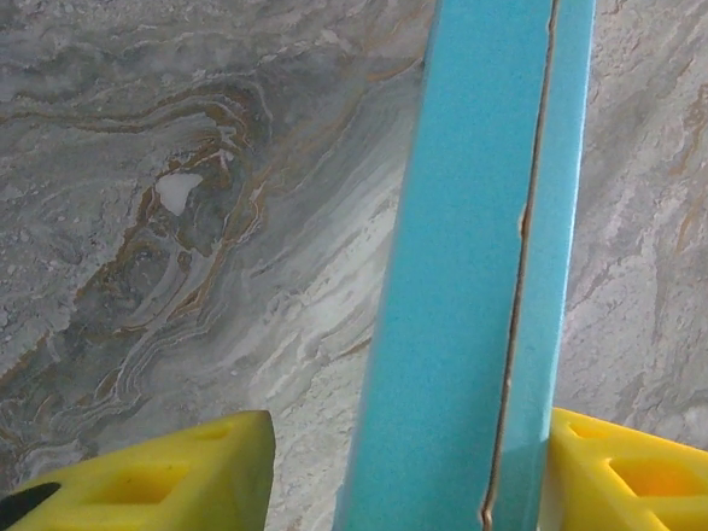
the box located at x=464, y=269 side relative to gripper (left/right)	Right
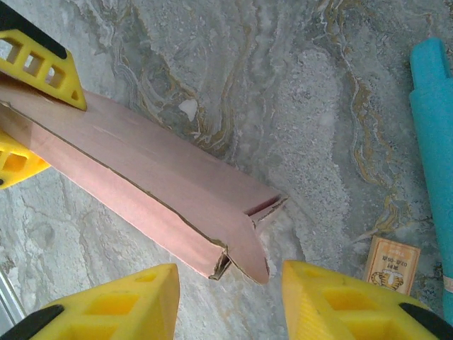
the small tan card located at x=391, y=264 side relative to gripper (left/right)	Right
